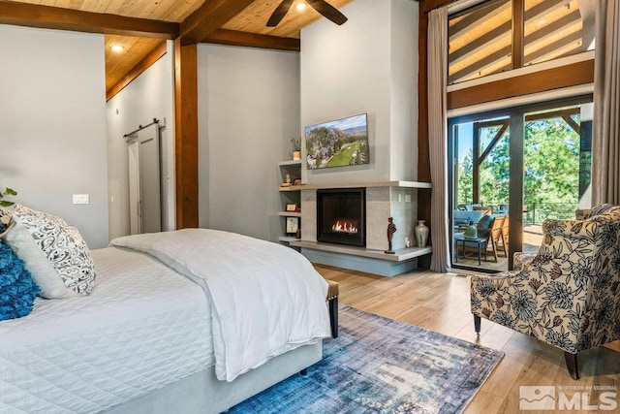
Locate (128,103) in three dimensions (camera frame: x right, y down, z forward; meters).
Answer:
(-3.73, -2.13, 7.04)

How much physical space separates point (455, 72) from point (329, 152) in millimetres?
1974

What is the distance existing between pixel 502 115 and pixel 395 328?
10.00 feet

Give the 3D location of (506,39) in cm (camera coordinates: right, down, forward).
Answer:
(234, -200, 410)

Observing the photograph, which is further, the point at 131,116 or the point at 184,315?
the point at 131,116

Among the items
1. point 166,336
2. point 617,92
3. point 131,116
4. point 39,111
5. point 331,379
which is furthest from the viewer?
point 131,116

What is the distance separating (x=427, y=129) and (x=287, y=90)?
2478 mm

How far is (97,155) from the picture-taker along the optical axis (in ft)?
14.2

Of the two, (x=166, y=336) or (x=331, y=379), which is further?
(x=331, y=379)

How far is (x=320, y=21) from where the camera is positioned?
16.5 ft

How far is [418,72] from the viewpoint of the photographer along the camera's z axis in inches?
186

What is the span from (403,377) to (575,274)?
1132 millimetres

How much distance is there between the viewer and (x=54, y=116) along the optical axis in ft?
13.4

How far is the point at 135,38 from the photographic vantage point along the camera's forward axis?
5.36 m

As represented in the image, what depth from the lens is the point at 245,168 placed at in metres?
5.51

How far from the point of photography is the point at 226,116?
17.5ft

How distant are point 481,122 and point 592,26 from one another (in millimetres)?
1365

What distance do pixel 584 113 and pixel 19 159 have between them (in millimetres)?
6254

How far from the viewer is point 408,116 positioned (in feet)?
15.1

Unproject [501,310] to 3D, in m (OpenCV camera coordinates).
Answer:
(1.30, 0.70, 2.33)

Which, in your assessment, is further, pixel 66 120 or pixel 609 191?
pixel 66 120

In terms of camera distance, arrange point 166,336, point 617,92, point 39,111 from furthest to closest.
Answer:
point 39,111
point 617,92
point 166,336

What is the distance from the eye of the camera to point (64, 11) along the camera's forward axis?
414cm
